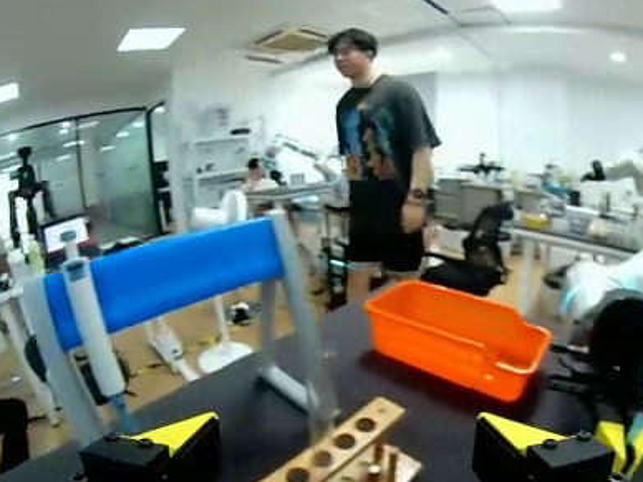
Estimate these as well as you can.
Prompt: Kindly provide the distance between the surface at 135,289 and the surface at 332,86. Round it. Tell me briefly.
Response: My estimate is 646cm.

Prompt: Kindly provide the distance between the surface at 309,217 and the surface at 103,75. Round it. Tell me briefly.
Response: My estimate is 352cm.

Prompt: Kindly provide the distance between the surface at 171,226 and the surface at 309,19. Round it. Tell me briefly.
Response: My estimate is 392cm.

Prompt: Is the surface at 309,19 more remote from the camera than the surface at 171,226? (yes/no)
Response: No

